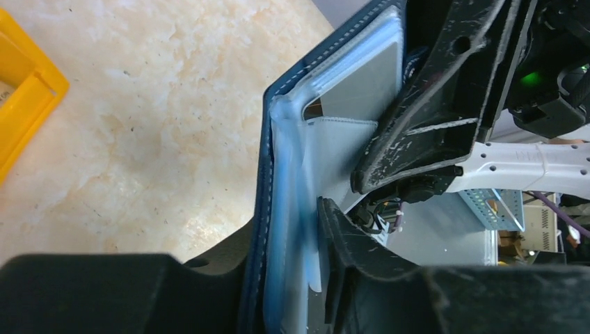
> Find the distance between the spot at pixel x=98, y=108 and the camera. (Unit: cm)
Maybe 27.5 centimetres.
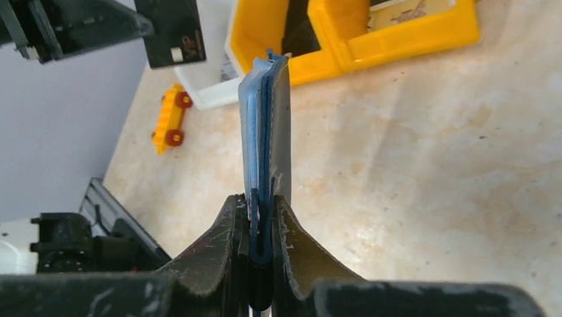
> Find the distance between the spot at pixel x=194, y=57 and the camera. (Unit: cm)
Maybe 33.8 centimetres.
